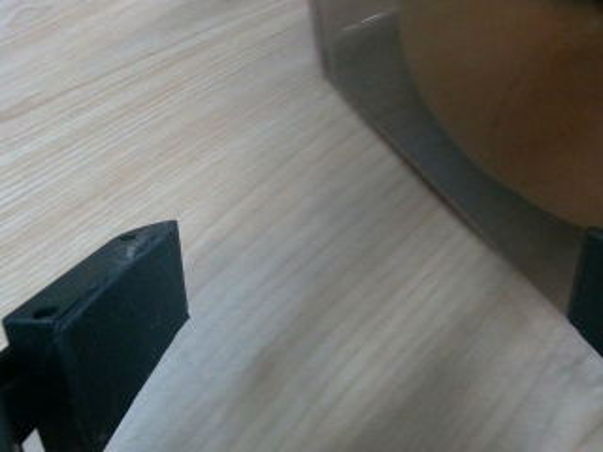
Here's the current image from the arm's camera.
Is distance camera to the spot at pixel (155, 245) smaller than 4 centimeters?
no

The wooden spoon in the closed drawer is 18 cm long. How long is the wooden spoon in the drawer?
18 cm

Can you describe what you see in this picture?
Two dark gripper fingers are held over a light wood-grain surface, with a curved brown item inside what looks like a clear container at the upper right.

Depth-wise, which is further back, the spot at (468, 183) or the spot at pixel (566, 422)?
spot at (468, 183)

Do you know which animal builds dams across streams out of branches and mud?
The beaver

I'm checking: the spot at pixel (366, 358) further than 20 centimeters from the camera?
no

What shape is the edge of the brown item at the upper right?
Its visible edge is curved, like part of a circle.

What is the depth value of the spot at pixel (149, 434) (cm)?
11.8

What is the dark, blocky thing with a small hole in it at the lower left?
It is one of my gripper's fingers.

